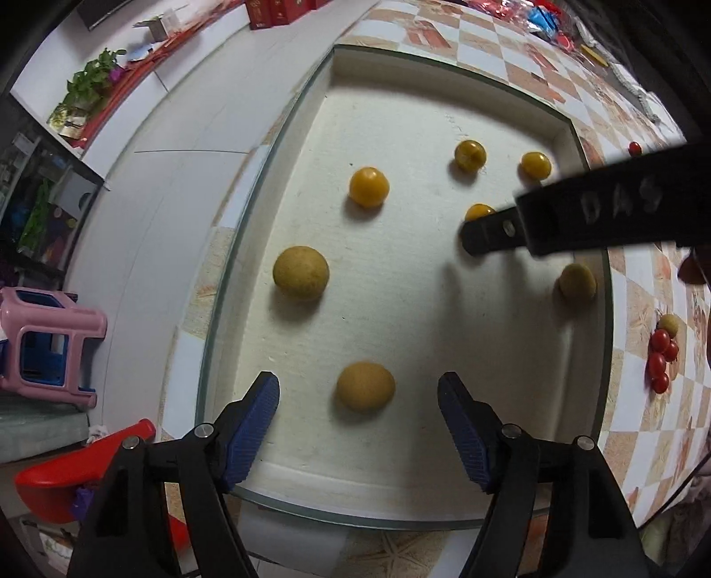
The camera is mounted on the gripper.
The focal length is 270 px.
At which pixel can you see a white tray, and how far away, in mm?
445,489, 124 millimeters
The tan round fruit located at 365,385 is it farther from camera than the spot at 549,303?
nope
Roughly how far is the spot at 519,351 from the spot at 411,484 in the actual scene (mm)? Tell me briefly.
The distance of the spot at 519,351 from the spot at 411,484 is about 96 millimeters.
Depth estimate for the spot at 301,322, please. Answer in mm. Tell me briefly.
Seen from the camera, the spot at 301,322 lies at a depth of 136 millimeters.
